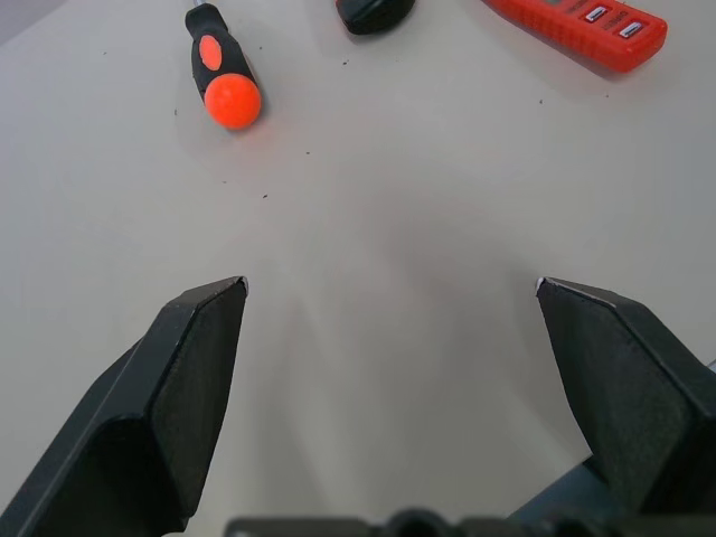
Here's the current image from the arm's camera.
Does the gap between the lens and pixel <323, 57> exceed 390 mm? Return JSON.

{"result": false}

I'm checking: pixel <330, 79> further than 90 mm from the camera? Return JSON.

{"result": true}

Which is closer to the camera if you compare pixel <658, 404> and pixel <225, 39>? Return JSON.

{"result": "pixel <658, 404>"}

I wonder if pixel <210, 68> is further away from the camera than pixel <422, 366>. Return JSON.

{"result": true}

What's the distance from my viewpoint to pixel <439, 383>? (in mm) Return JSON.

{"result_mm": 111}

How much is the distance from pixel <658, 404> to pixel <210, 68>? (in mm) Return JSON.

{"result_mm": 184}

